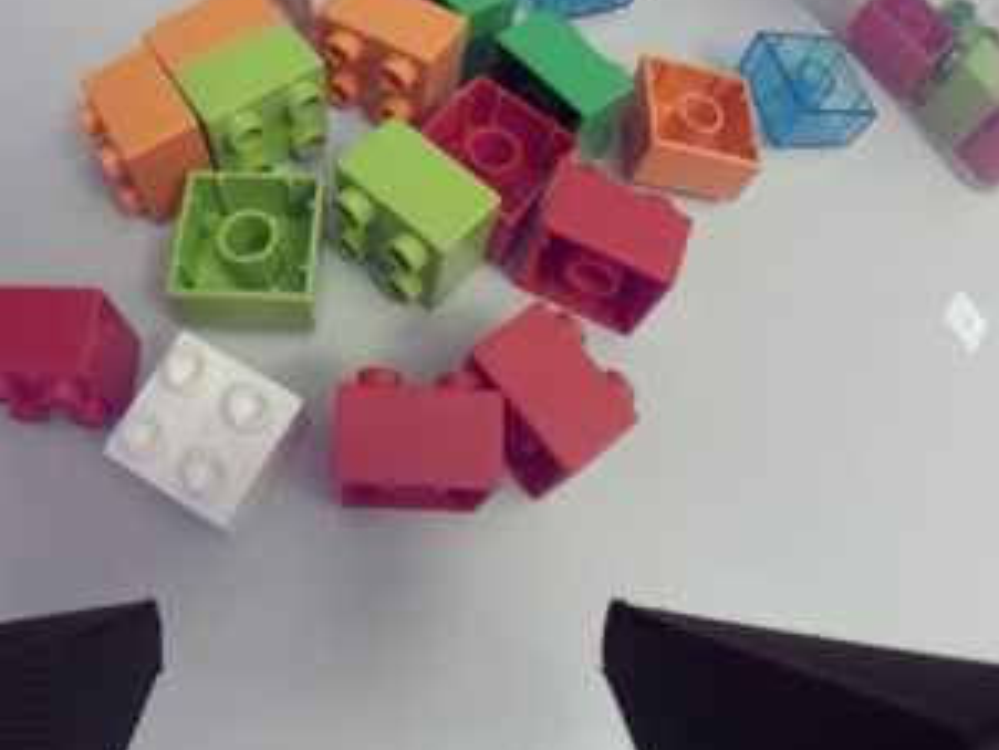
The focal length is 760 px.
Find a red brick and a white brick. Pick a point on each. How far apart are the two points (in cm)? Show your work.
Red brick: pixel (51, 350), depth ≈ 14.2 cm
White brick: pixel (204, 423), depth ≈ 15.3 cm
Difference across the image ≈ 3.4 cm
Depth difference = 15.3 - 14.2 = 1.1 cm
Straight-line distance = √(difference across the image² + depth difference²) = √(3.4² + 1.1²) = 3.6 cm
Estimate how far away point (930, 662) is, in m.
0.06
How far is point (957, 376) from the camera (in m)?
0.18
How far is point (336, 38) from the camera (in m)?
0.17
